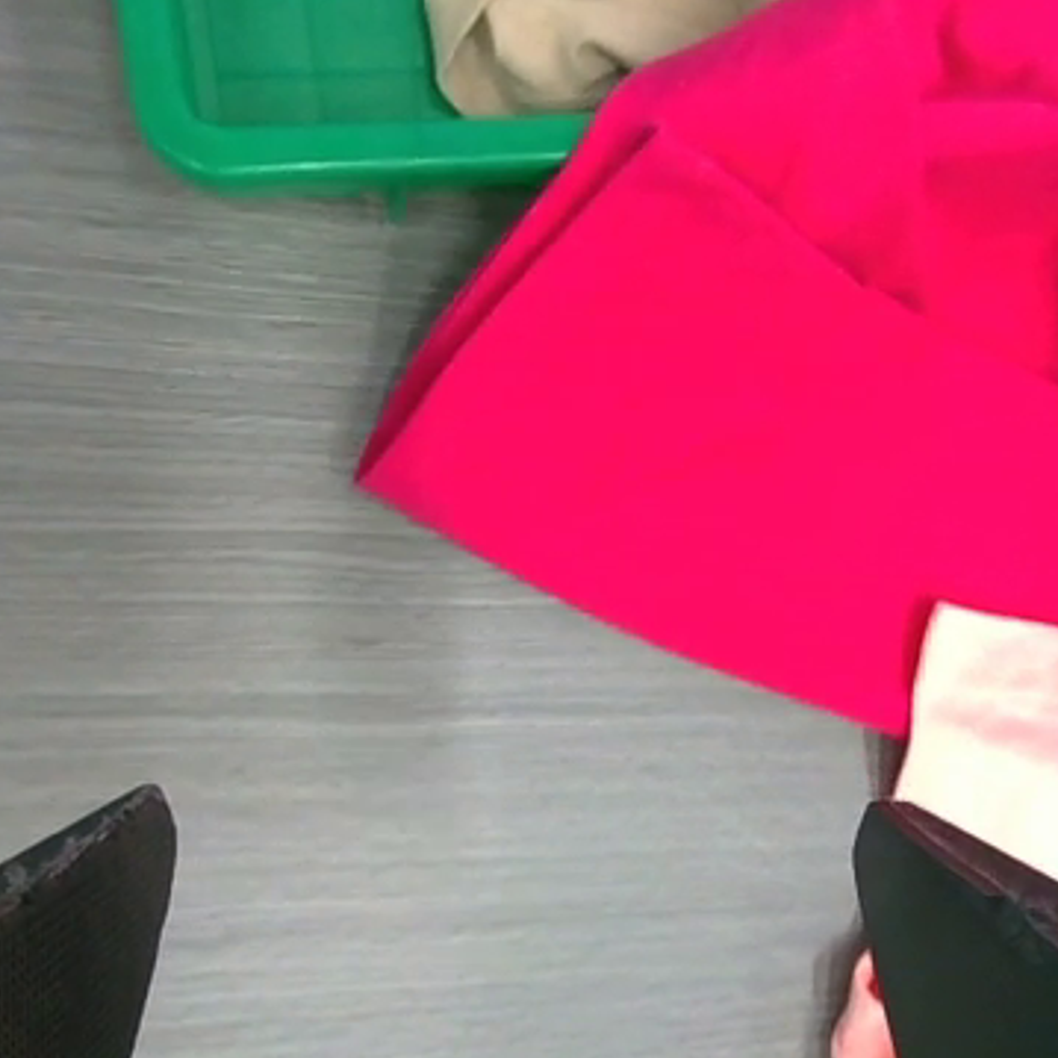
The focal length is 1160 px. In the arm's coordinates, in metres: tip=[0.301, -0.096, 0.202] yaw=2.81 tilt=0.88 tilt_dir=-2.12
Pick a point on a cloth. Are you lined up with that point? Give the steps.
Cloth: pixel (944, 284)
Going straight down, the gripper lands at: (361, 720)
Offset right in the image ≈ 0.171 m
Offset up in the image ≈ 0.131 m
Image right, in the arm's axes = (cos(yaw), sin(yaw)) = (cos(2.81), sin(2.81)) = (-0.946, 0.326)
Image up, in the arm's axes = (-sin(yaw), cos(yaw)) = (-0.326, -0.946)
Move = offset right × image right + offset up × image up = 0.171 × (-0.946, 0.326) + 0.131 × (-0.326, -0.946) = (-0.204, -0.068) m
Goal = tip + move = (0.301, -0.096) + (-0.204, -0.068) = (0.097, -0.164) m
Distance to move = √((-0.204)² + (-0.068)²) = 0.215 m
Lined up (within 0.02 m)? 0.215 ≥ 0.02, so no
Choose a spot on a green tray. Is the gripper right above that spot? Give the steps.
Green tray: pixel (275, 72)
Going straight down, the gripper lands at: (361, 720)
Offset right in the image ≈ -0.025 m
Offset up in the image ≈ 0.181 m
Image right, in the arm's axes = (cos(yaw), sin(yaw)) = (cos(2.81), sin(2.81)) = (-0.946, 0.326)
Image up, in the arm's axes = (-sin(yaw), cos(yaw)) = (-0.326, -0.946)
Move = offset right × image right + offset up × image up = -0.025 × (-0.946, 0.326) + 0.181 × (-0.326, -0.946) = (-0.035, -0.179) m
Goal = tip + move = (0.301, -0.096) + (-0.035, -0.179) = (0.266, -0.275) m
Distance to move = √((-0.035)² + (-0.179)²) = 0.182 m
Lined up (within 0.02 m)? 0.182 ≥ 0.02, so no
